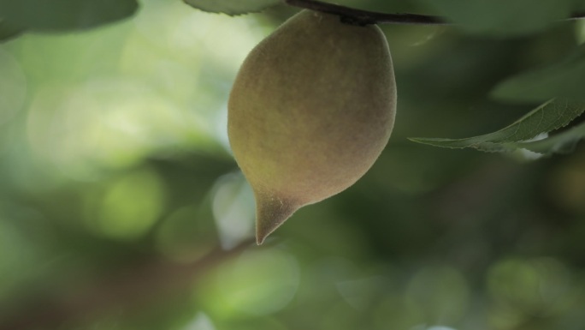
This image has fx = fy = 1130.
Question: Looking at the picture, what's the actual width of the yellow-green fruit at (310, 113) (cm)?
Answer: 4.1 centimeters.

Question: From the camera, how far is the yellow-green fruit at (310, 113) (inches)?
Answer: 11.2 inches.

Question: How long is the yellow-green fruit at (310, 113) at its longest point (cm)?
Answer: 5.9 centimeters.

